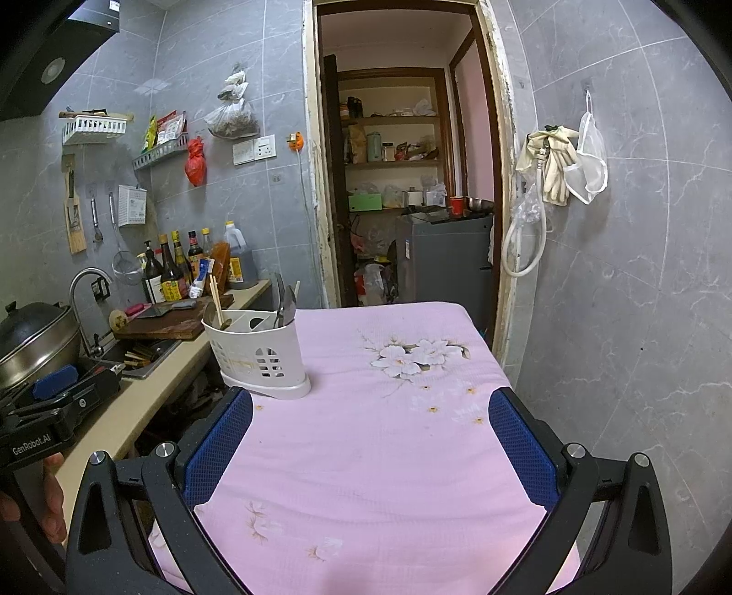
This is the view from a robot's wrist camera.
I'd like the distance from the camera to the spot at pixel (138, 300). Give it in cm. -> Roughly 83.2 cm.
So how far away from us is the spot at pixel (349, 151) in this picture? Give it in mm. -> Maybe 1934 mm.
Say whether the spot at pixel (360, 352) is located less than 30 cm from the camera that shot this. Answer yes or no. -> No
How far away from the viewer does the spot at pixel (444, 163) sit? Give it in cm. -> Approximately 193.2 cm.
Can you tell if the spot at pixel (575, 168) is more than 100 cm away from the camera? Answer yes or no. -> No
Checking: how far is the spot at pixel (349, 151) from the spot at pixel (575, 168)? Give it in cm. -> Around 178.3 cm, point to point.
